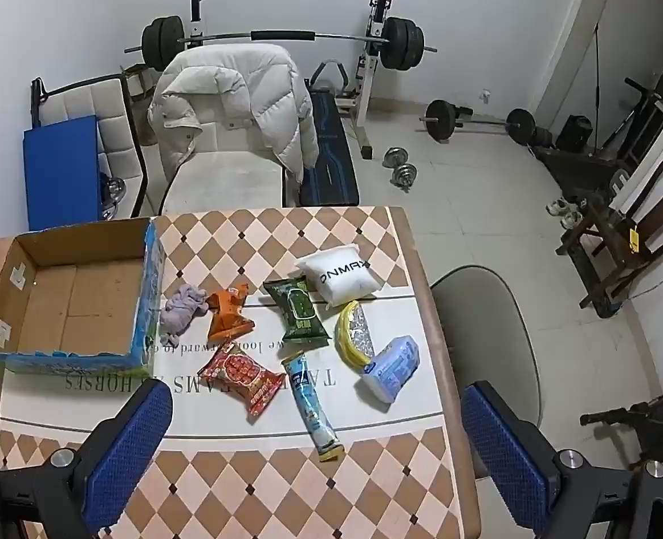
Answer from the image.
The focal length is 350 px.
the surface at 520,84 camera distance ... 2.21 m
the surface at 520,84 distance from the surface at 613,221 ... 1.43 m
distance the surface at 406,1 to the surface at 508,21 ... 0.77 m
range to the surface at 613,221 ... 1.42 m
